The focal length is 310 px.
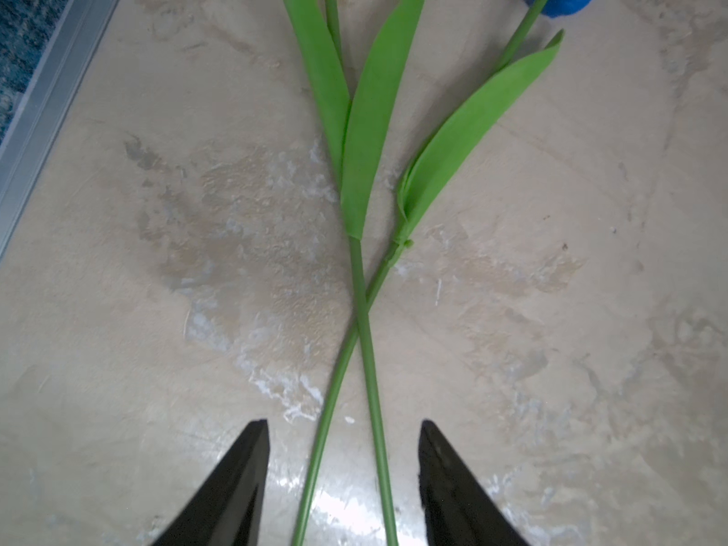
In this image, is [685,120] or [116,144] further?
[685,120]

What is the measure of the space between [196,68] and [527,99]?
154 millimetres

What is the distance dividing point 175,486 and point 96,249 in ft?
0.353

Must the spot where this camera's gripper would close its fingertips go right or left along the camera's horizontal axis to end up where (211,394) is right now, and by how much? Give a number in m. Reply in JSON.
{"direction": "left", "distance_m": 0.062}

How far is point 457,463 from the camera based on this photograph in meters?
0.079

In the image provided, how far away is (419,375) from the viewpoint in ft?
0.482

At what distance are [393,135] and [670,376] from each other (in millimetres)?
172

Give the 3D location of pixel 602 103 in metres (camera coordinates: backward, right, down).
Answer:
(-0.153, 0.112, -0.075)

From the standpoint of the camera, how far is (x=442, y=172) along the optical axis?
5.29 inches

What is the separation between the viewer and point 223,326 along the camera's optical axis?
0.447 ft

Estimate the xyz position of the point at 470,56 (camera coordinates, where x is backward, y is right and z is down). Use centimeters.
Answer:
(-14.3, 4.9, -9.4)

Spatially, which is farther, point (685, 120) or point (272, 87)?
point (685, 120)

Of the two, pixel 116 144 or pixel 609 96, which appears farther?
pixel 609 96

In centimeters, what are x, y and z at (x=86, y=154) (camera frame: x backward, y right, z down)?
(-12.7, -12.6, -5.0)

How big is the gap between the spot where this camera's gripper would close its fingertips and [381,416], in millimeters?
55

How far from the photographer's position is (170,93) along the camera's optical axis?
131mm

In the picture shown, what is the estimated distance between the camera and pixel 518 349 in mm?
152

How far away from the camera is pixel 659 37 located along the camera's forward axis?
0.510ft

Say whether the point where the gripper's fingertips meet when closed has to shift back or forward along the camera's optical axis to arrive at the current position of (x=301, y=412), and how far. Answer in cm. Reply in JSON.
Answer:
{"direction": "forward", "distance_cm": 4.6}

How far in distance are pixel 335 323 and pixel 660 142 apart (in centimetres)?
17.5

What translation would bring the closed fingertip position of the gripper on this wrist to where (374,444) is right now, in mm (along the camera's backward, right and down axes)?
(-50, 13, 26)

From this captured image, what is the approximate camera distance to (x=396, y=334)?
14.5 centimetres

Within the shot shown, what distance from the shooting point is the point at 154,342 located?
133 millimetres

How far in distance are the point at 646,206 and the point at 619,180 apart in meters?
0.018

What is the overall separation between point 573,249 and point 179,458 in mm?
205
